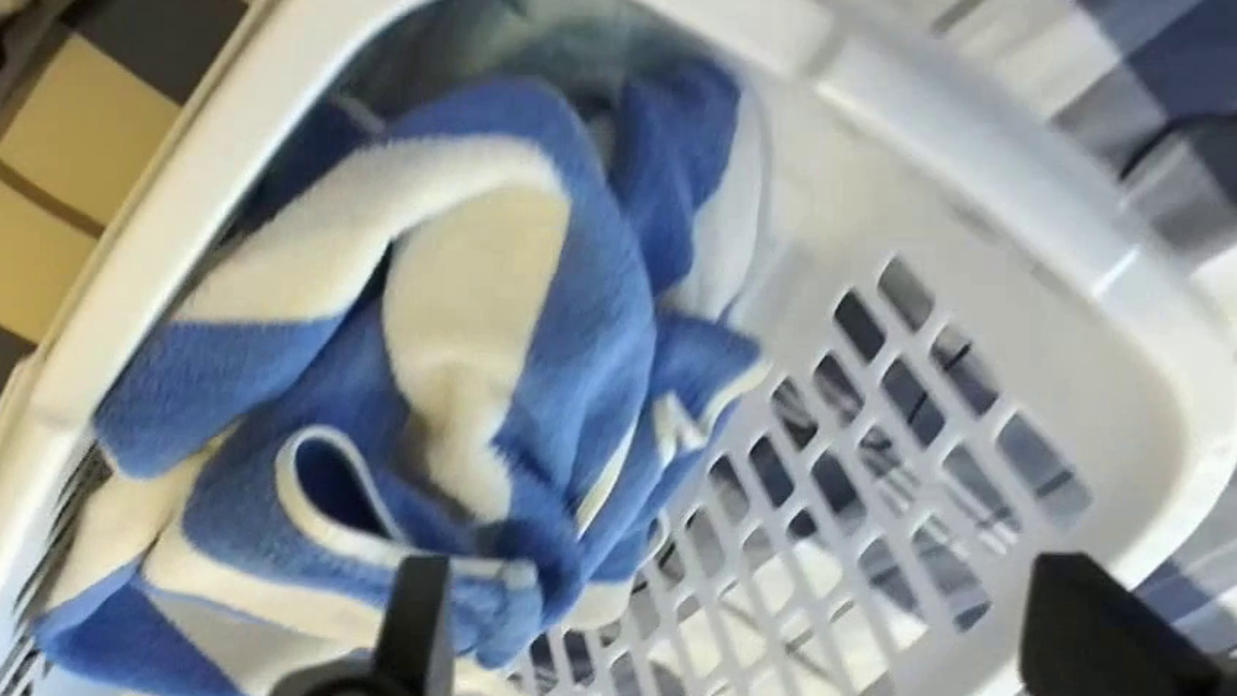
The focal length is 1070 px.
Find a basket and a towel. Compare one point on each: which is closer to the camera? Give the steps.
Basket: pixel (989, 421), depth: about 49.1 cm
Towel: pixel (443, 373), depth: about 38.2 cm
Compare the depths: 38.2 < 49.1
Closer to the camera: towel
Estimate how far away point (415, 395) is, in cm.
39.0
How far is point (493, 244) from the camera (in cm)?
35.7
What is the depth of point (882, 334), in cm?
57.3
